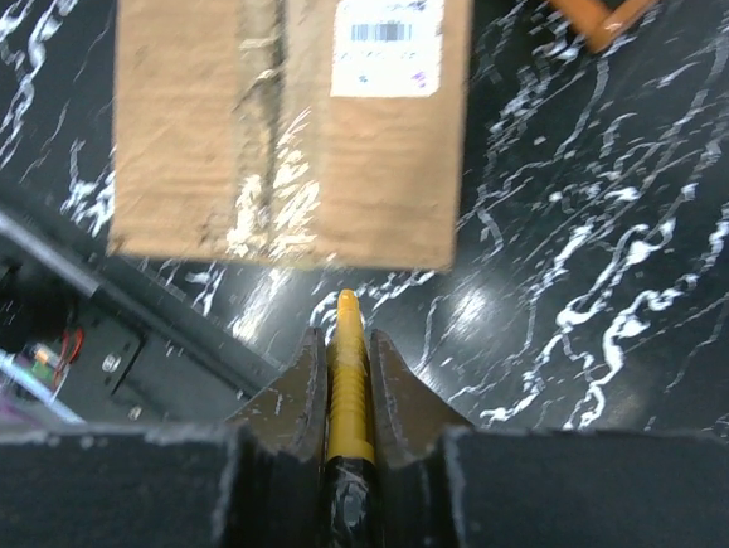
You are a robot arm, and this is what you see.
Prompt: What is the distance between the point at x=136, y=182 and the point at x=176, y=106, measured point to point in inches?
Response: About 1.8 inches

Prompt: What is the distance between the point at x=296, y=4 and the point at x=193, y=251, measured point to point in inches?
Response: About 5.4 inches

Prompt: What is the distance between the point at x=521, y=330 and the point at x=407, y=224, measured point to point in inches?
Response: About 8.6 inches

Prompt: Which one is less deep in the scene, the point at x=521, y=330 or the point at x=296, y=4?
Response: The point at x=296, y=4

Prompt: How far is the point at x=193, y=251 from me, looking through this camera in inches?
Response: About 10.3 inches

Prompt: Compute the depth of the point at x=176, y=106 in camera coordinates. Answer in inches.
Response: About 10.3 inches

